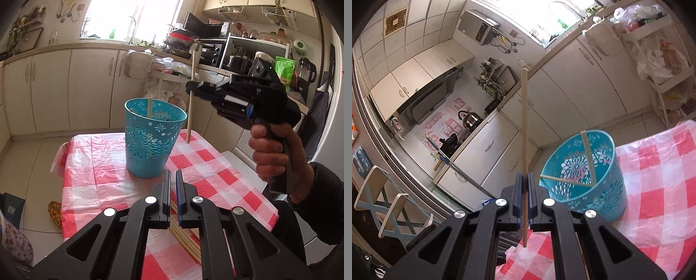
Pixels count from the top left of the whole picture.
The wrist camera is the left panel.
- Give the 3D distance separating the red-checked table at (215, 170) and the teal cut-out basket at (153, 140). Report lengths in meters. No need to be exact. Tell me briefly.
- 0.25 m or so.
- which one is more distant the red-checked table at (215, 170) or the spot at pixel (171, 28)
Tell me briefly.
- The spot at pixel (171, 28) is more distant.
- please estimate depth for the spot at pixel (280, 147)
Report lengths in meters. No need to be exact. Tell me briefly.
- The camera is 0.13 m from the spot at pixel (280, 147).
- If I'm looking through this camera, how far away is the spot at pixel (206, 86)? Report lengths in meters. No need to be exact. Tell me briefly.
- 0.17 m from the camera.
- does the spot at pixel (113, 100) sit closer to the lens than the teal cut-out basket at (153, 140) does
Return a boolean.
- False
